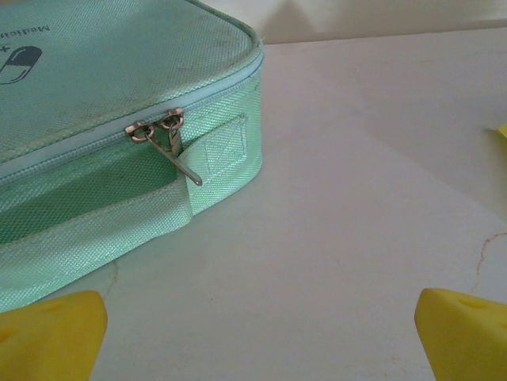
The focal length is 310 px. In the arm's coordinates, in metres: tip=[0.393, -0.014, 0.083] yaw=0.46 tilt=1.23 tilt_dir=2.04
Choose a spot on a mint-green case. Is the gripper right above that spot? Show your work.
Mint-green case: pixel (95, 78)
Spot straight below the gripper: (263, 372)
Offset right in the image ≈ -0.086 m
Offset up in the image ≈ 0.117 m
Image right, in the arm's axes = (cos(yaw), sin(yaw)) = (cos(0.46), sin(0.46)) = (0.896, 0.444)
Image up, in the arm's axes = (-sin(yaw), cos(yaw)) = (-0.444, 0.896)
Move = offset right * image right + offset up * image up = -0.086 * (0.896, 0.444) + 0.117 * (-0.444, 0.896) = (-0.129, 0.067) m
Target = tip + move = (0.393, -0.014) + (-0.129, 0.067) = (0.264, 0.053) m
Length of the move = sqrt((-0.129)^2 + 0.067^2) = 0.145 m
Lined up (within 0.02 m)? 0.145 >= 0.02, so no
